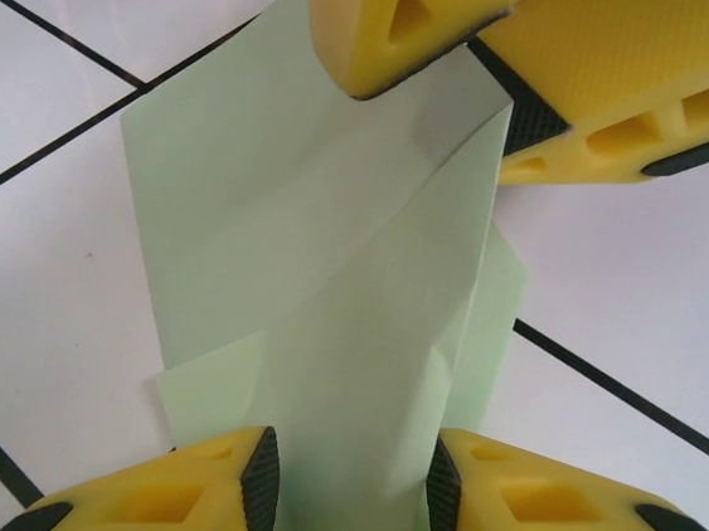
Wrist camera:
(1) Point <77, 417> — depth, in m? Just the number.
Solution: 0.109
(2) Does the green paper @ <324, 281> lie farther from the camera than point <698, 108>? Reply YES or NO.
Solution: YES.
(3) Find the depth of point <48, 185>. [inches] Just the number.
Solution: 5.7
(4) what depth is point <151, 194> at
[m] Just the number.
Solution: 0.145
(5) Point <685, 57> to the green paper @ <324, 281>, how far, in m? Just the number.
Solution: 0.088
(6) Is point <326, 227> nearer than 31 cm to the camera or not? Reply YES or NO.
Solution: YES.
